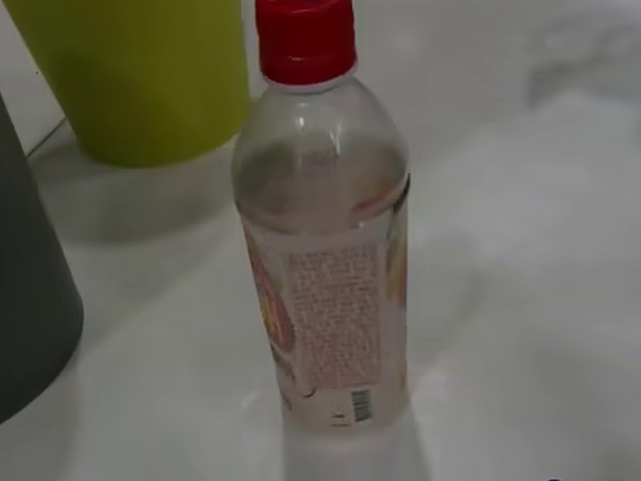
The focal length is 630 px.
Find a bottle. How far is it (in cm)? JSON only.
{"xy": [327, 230], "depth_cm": 21.9}
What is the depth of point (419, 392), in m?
0.338
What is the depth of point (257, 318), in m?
0.386
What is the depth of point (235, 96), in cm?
50.6
